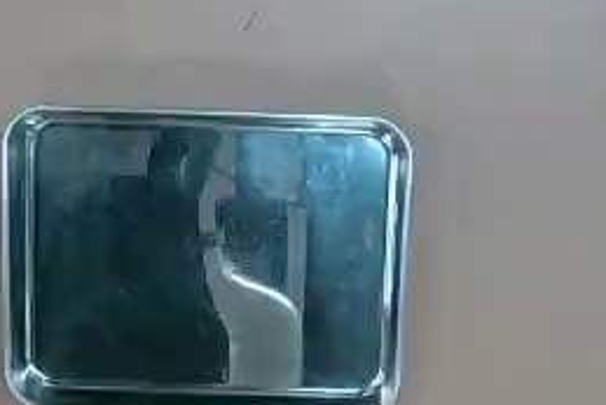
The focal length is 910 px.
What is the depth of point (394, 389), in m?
0.623
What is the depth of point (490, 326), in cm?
62.1
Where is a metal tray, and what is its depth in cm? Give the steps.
Position in the image: (207, 263)
Edges: (4, 256), (404, 269)
Apparent span = sqrt((404 - 4)^2 + (269 - 256)^2) = 400 px
Actual span: about 26.8 cm
Depth = focal length * actual span / apparent span = 910 * 26.8 / 400 = 61.0 cm
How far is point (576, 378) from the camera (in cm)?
62.6
